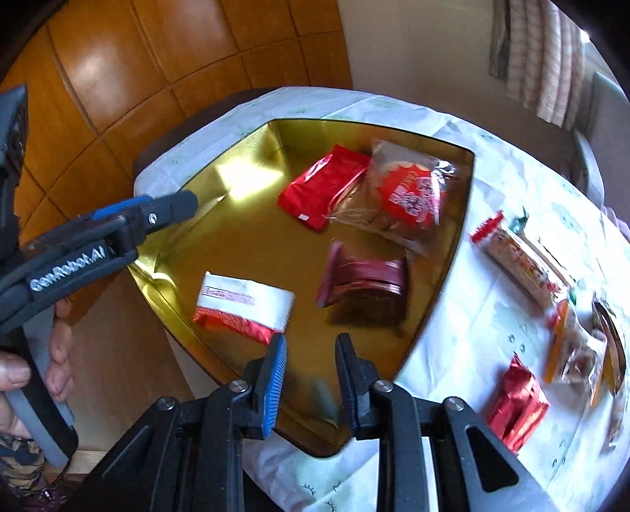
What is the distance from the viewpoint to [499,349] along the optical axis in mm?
136

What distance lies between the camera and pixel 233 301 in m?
0.184

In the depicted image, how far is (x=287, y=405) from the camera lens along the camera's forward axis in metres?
0.151

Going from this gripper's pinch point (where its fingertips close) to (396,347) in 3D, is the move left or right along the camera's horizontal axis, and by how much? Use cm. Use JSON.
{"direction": "right", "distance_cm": 5.9}

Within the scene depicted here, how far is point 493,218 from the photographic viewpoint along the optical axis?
168 millimetres

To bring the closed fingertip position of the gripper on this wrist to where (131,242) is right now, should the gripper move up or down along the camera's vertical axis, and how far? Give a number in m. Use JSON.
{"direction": "up", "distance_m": 0.049}

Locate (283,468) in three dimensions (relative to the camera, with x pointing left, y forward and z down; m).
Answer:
(0.018, 0.127, 0.133)

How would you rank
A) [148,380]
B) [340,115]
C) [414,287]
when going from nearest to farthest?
[414,287]
[340,115]
[148,380]

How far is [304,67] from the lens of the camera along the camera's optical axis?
1.045m

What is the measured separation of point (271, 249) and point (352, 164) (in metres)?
0.131

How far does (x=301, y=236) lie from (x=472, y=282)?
0.527 feet

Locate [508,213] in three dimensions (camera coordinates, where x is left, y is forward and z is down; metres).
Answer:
(-0.220, 0.193, -0.068)

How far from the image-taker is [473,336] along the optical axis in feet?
0.479

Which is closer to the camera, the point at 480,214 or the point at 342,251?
the point at 342,251

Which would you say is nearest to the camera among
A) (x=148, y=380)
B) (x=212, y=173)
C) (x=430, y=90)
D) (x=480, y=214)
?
(x=480, y=214)

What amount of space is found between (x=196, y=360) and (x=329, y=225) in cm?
16.6

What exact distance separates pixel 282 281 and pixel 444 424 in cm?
16.8

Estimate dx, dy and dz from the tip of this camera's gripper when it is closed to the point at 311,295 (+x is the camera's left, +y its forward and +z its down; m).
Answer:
(0.000, 0.063, -0.020)

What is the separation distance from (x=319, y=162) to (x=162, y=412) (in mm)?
266

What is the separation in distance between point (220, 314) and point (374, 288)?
11.7cm

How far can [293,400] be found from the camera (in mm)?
153

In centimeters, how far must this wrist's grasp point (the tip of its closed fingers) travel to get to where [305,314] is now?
5.6

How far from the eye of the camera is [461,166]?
18.1 cm

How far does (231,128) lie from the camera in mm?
454

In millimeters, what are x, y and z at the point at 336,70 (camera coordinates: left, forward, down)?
(-179, 1168, -1356)

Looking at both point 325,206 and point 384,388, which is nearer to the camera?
point 384,388

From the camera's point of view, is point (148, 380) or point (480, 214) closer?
point (480, 214)
